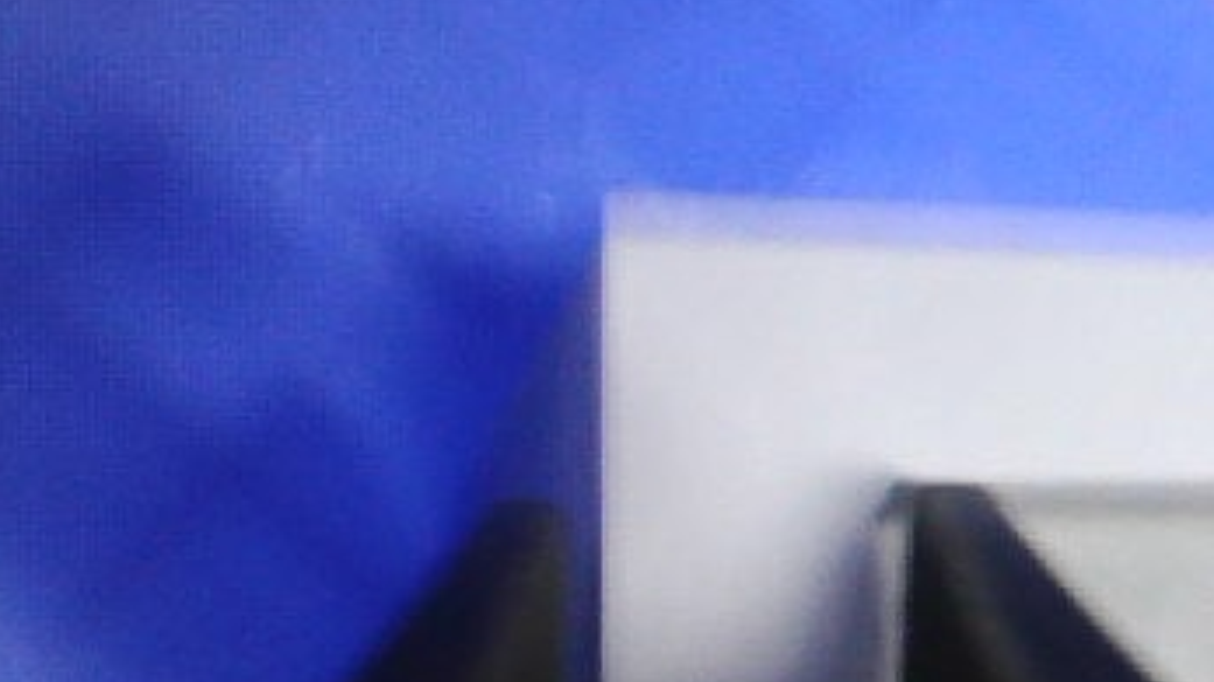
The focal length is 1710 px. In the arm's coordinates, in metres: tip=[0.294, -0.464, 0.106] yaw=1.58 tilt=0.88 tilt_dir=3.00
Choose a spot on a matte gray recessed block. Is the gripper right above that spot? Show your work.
Matte gray recessed block: pixel (1159, 568)
Going straight down, the gripper lands at: (715, 632)
Error right in the picture ≈ 0.045 m
Error up in the picture ≈ 0.012 m
Picture right, in the arm's axes = (cos(yaw), sin(yaw)) = (cos(1.58), sin(1.58)) = (-0.009, 1.000)
Picture up, in the arm's axes = (-sin(yaw), cos(yaw)) = (-1.000, -0.009)
Move = error right · picture right + error up · picture up = 0.045 · (-0.009, 1.000) + 0.012 · (-1.000, -0.009) = (-0.012, 0.045) m
New position = tip + move = (0.294, -0.464) + (-0.012, 0.045) = (0.282, -0.419) m
Length of the move = √((-0.012)² + 0.045²) = 0.047 m
Lined up (within 0.02 m)? 0.047 ≥ 0.02, so no
